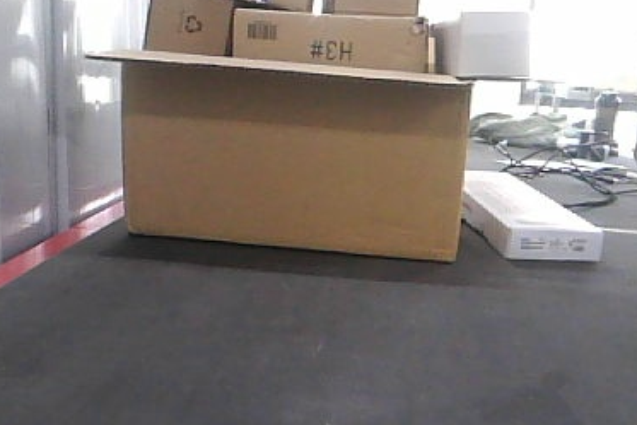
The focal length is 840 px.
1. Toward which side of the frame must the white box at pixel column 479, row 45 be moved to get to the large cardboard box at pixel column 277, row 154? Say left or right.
left
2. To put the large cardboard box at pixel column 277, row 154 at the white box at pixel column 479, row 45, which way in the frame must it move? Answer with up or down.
up
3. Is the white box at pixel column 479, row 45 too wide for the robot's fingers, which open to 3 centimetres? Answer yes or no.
yes
